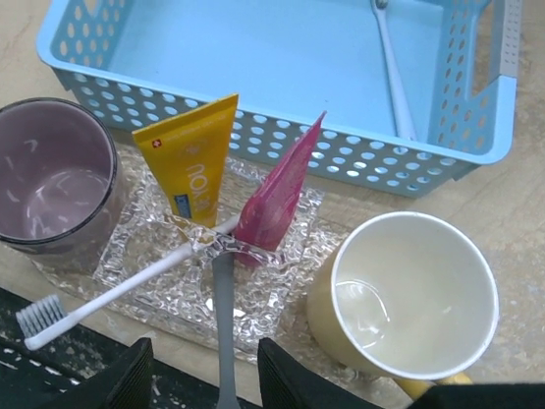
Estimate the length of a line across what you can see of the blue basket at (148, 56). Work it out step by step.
Actual size ≈ 28.3 cm
Edge pixels: (78, 98), (515, 98)
Size in the image = 515 - 78 = 437 px
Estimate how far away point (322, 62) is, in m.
0.358
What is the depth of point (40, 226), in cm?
30.6
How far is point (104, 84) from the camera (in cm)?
27.0
